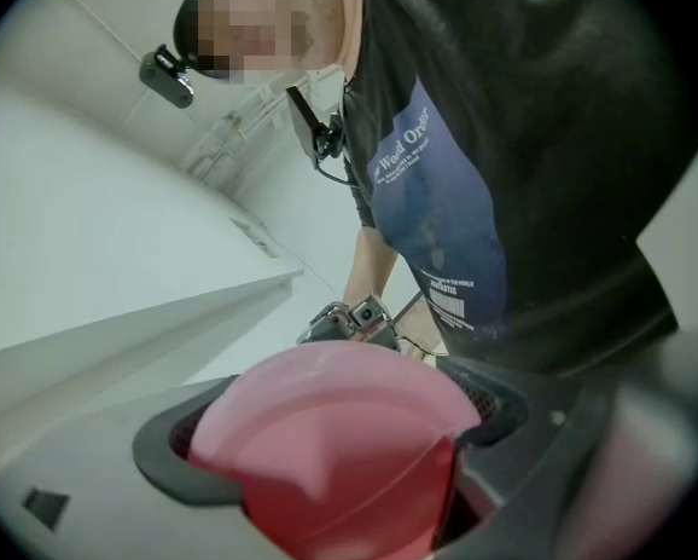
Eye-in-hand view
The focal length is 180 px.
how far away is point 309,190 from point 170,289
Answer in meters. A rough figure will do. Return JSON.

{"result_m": 2.4}

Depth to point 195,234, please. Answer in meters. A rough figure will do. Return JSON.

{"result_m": 0.7}

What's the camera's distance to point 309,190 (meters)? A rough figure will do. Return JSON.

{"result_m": 2.3}

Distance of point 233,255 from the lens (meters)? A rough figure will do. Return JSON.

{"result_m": 0.9}

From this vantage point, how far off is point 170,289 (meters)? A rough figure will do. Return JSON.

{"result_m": 0.4}

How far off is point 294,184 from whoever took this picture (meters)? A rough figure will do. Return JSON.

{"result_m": 2.3}

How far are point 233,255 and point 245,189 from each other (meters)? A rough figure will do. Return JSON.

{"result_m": 2.0}

